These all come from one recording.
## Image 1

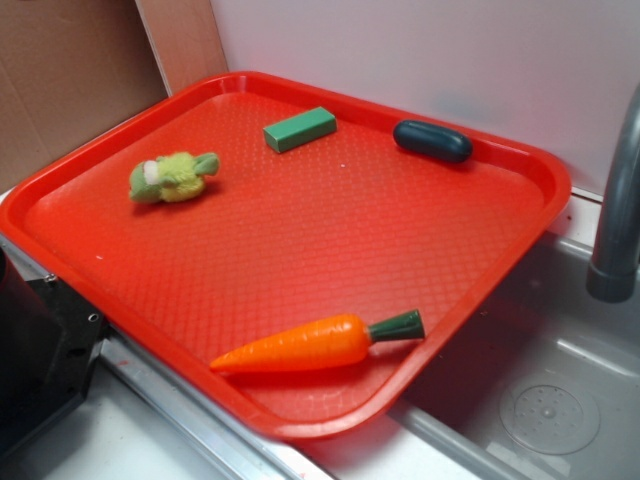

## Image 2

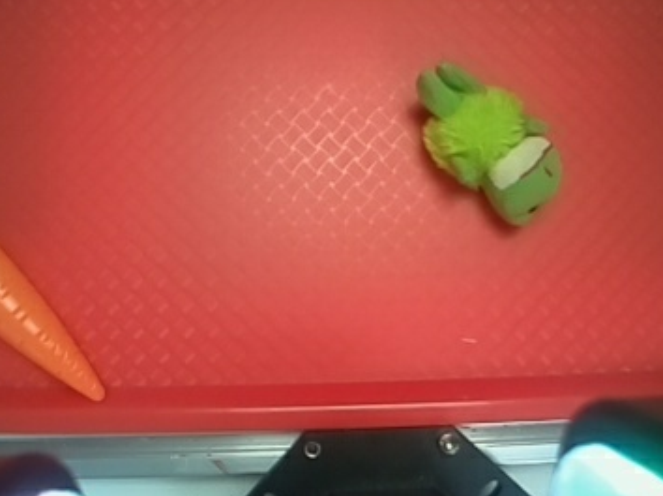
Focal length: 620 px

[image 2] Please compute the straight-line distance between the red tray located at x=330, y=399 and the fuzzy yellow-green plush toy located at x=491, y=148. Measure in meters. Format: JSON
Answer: {"estimate_m": 0.127}
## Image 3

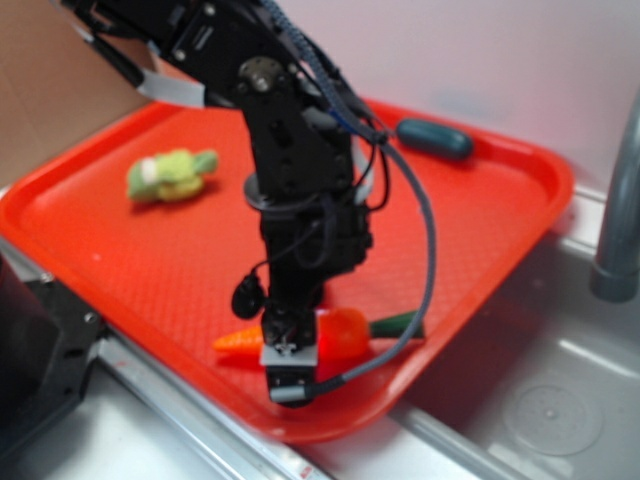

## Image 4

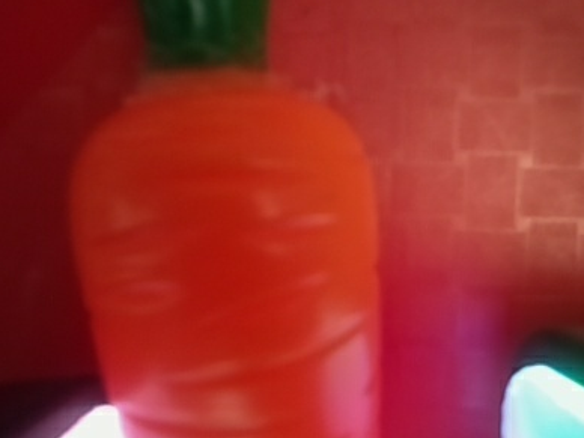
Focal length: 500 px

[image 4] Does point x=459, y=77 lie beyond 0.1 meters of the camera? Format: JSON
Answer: {"estimate": false}
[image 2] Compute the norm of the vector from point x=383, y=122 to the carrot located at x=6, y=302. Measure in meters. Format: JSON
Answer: {"estimate_m": 0.183}
